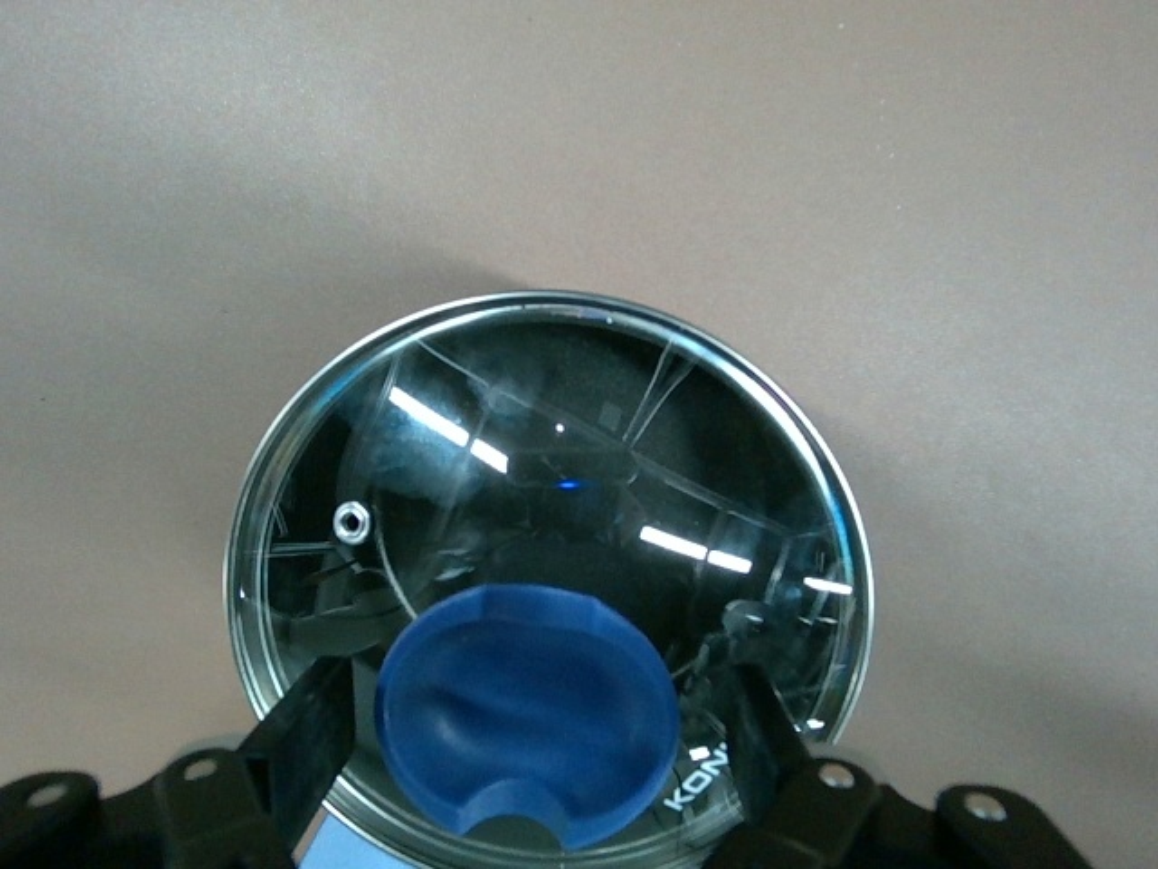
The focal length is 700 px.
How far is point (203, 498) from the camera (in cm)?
27.3
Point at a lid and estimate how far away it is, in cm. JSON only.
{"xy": [569, 442], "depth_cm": 24.4}
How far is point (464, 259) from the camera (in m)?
0.251
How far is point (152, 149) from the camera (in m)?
0.250
